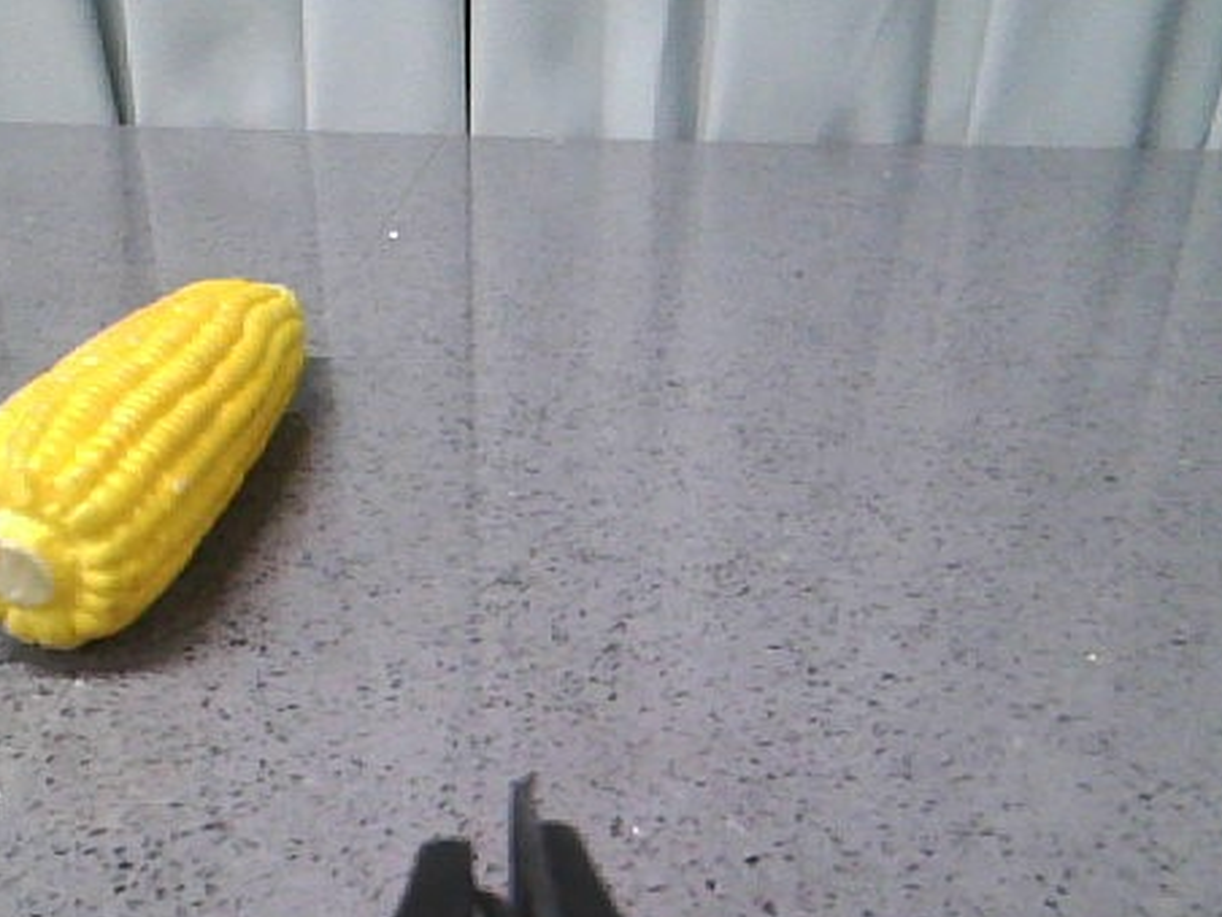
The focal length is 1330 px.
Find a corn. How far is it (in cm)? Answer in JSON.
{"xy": [74, 501], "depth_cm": 25.9}
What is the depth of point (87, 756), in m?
0.253
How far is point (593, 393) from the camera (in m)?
0.407
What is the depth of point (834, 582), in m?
0.307
